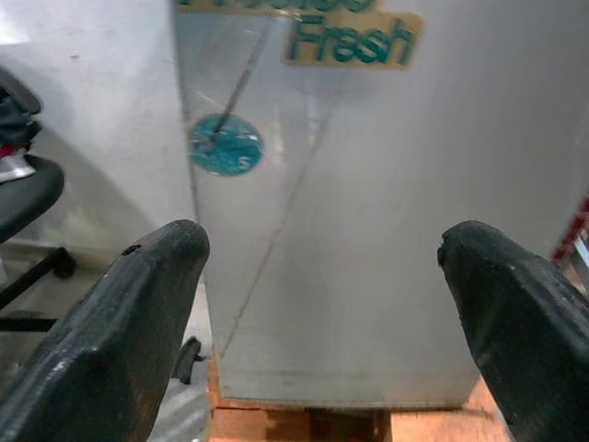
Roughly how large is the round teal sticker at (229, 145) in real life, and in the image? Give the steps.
Real size ~ 7.2 cm
Endpoints: (191, 145), (263, 145)
Apparent size = 263 - 191 = 72 px
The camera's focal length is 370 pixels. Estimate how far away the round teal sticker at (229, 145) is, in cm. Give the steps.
Distance from the camera = focal length * real size / apparent size = 370 * 7.2 / 72 = 37.0 cm
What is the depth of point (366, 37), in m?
0.30
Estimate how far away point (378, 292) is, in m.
0.48
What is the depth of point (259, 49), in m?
0.32
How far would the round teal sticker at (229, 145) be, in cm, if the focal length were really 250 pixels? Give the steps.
Distance from the camera = focal length * real size / apparent size = 250 * 7.2 / 72 = 25.0 cm
